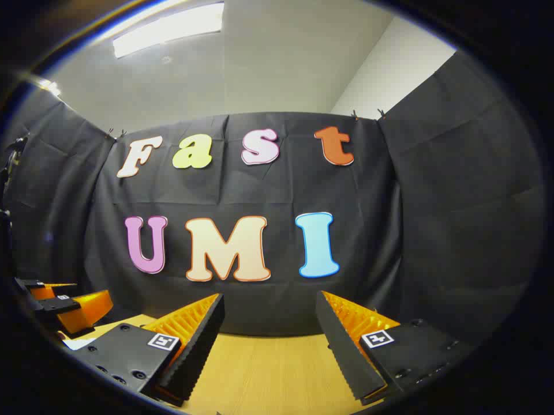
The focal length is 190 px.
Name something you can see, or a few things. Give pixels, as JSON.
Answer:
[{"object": "bare table", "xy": [270, 369]}]

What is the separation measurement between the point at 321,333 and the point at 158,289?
789 mm

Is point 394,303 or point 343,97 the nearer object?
point 394,303

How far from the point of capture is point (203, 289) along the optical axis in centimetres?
66.5

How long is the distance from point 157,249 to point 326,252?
741 millimetres

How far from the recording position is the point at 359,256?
72.0cm

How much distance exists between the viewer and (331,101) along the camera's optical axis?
1.986m

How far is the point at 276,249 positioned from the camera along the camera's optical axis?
0.732 m

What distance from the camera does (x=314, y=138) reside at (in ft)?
2.972

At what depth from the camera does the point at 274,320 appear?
0.640 m

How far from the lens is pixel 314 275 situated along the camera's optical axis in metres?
0.694

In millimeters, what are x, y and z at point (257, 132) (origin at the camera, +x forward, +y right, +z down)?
(904, -100, -457)

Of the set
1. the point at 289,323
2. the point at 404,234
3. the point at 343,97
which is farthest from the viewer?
the point at 343,97

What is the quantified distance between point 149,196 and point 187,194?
0.219m

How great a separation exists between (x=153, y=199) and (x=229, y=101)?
1918mm

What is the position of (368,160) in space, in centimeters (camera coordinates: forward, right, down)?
(86.6, 48.8, -28.6)

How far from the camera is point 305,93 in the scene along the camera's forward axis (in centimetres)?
185.8

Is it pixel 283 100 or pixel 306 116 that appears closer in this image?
pixel 306 116
